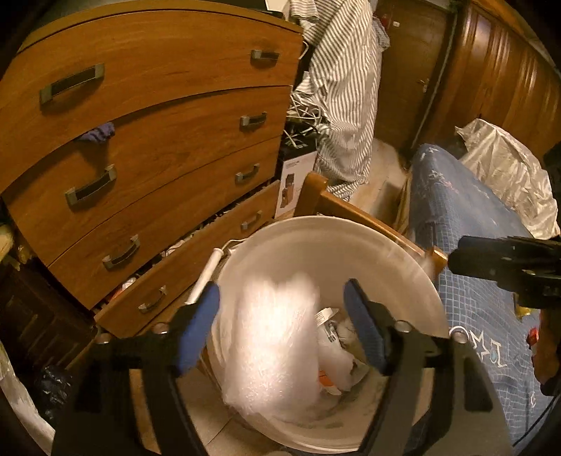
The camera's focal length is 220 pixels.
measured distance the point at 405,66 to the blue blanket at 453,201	2192 mm
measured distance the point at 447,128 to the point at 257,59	1874 mm
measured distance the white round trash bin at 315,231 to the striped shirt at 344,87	1013 mm
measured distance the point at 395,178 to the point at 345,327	1641 mm
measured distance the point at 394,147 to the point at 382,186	1181 mm
